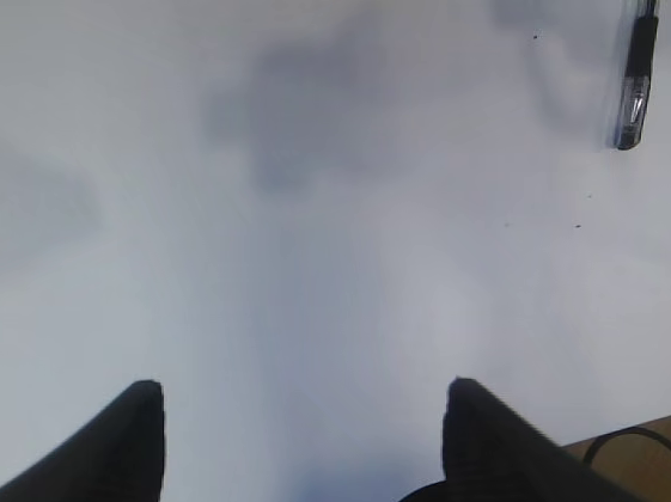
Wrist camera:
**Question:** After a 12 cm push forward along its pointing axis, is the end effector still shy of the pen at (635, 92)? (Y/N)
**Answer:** Y

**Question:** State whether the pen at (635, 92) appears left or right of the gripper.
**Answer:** Right, that's it.

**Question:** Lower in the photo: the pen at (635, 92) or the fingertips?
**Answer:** In the photo, the fingertips appear lower than the pen at (635, 92).

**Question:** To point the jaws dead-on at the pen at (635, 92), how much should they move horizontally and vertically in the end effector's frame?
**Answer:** Shift 17.2 cm to the right and 4.7 cm up.

